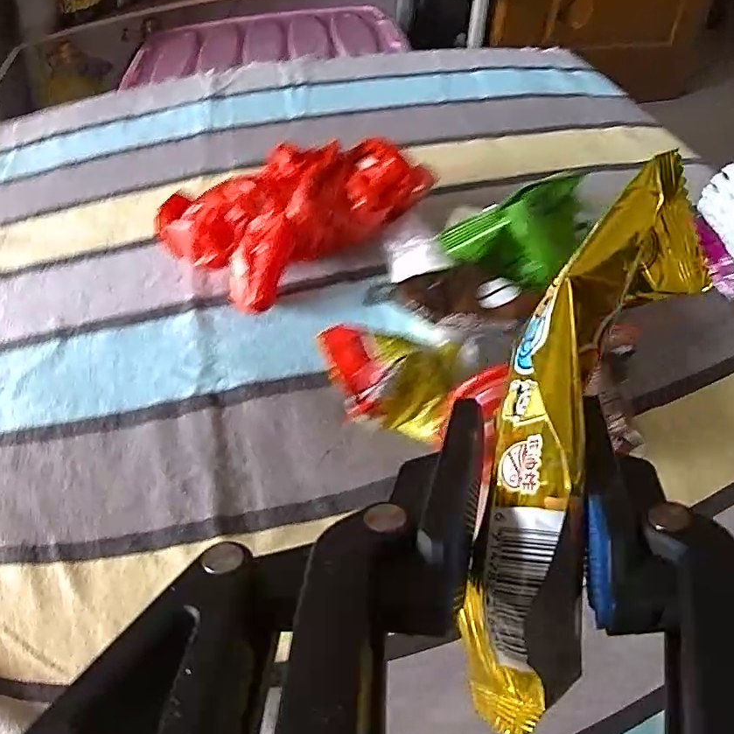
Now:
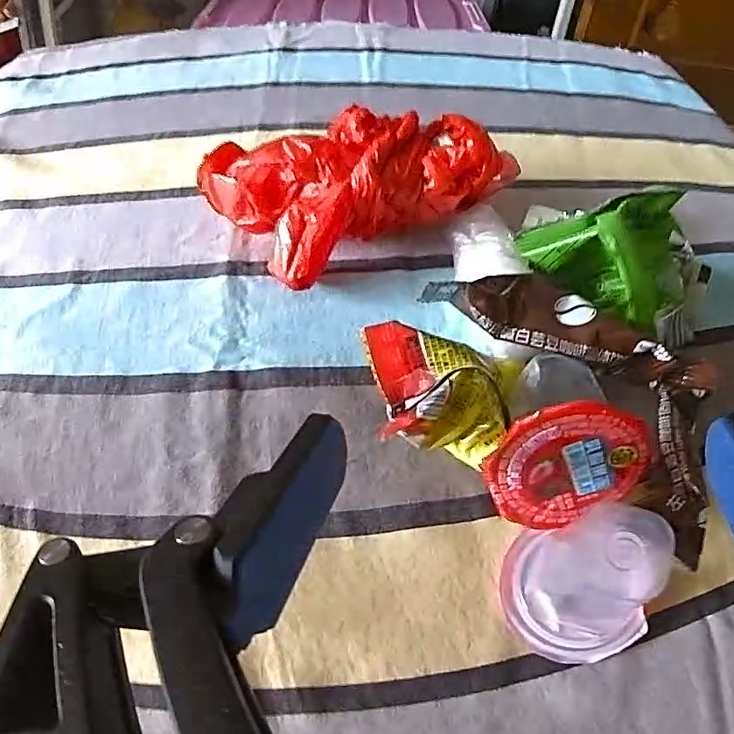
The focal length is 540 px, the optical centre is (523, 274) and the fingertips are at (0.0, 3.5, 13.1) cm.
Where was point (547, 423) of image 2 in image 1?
[480, 388]
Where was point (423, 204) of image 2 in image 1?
[355, 221]
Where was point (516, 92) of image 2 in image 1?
[433, 105]
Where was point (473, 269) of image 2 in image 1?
[406, 270]
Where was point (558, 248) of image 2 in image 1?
[477, 241]
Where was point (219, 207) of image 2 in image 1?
[178, 252]
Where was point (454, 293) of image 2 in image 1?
[391, 294]
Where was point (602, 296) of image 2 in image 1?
[524, 277]
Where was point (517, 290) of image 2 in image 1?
[447, 283]
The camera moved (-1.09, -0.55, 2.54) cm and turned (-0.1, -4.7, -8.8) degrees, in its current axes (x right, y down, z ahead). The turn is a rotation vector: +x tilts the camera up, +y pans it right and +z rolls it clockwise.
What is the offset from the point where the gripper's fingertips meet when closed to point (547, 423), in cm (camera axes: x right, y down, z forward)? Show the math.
Same point in image 1: (480, 388)
Lens distortion: small
Corrected for the turn = (480, 388) rotated by (0.1, 4.7, 8.8) degrees = (507, 382)
Parallax in y = 382 - 423 = -41 px
Pixels from centre = 382 - 274 = 108 px
Depth = (focal length · move down - pixels from centre · move ahead) / parallax = (540 · (-0.55) - 108 · 2.54) / (-41) = (-297 - 274.32) / (-41) = -571.32 / (-41) = 13.9 cm
Right of the camera = (x - centre x) · depth / focal length = (547 - 523) · 13.9 / 540 = 0.6 cm
Down from the camera = (y - centre y) · depth / focal length = (423 - 274) · 13.9 / 540 = 3.8 cm
Offset = (right, down, depth) - fingertips = (0.6, 3.8, 13.9) - (0.0, 3.5, 13.1) = (0.6, 0.3, 0.8) cm
If I closed now, would that point be between the fingertips? maybe
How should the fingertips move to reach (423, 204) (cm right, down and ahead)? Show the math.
Same point in image 1: (355, 221)
Lens distortion: too large to triangulate
Depth by eye ≈ 20.0 cm
Right of the camera = (x - centre x) · depth / focal length = (423 - 523) · 20.0 / 540 = -3.7 cm
Down from the camera = (y - centre y) · depth / focal length = (204 - 274) · 20.0 / 540 = -2.6 cm
Offset = (right, down, depth) - fingertips = (-3.7, -2.6, 20.0) - (0.0, 3.5, 13.1) = (-3.7, -6.1, 6.9) cm
If I closed now, would that point be between the fingertips? no
